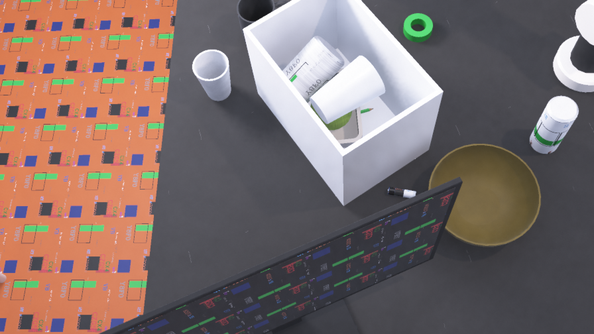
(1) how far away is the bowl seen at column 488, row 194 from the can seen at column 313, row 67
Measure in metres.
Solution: 0.40 meters.
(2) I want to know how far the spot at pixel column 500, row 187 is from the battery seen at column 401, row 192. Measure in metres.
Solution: 0.18 meters.
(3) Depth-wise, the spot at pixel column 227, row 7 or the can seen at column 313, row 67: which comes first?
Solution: The can seen at column 313, row 67.
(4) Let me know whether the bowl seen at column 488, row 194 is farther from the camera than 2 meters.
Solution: No.
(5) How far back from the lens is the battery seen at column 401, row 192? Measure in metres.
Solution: 1.27 meters.
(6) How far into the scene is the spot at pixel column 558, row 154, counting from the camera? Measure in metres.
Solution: 1.29 meters.
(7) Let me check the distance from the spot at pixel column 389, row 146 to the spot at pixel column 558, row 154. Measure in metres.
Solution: 0.36 meters.
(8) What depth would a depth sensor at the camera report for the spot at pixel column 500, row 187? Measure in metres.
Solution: 1.27 meters.
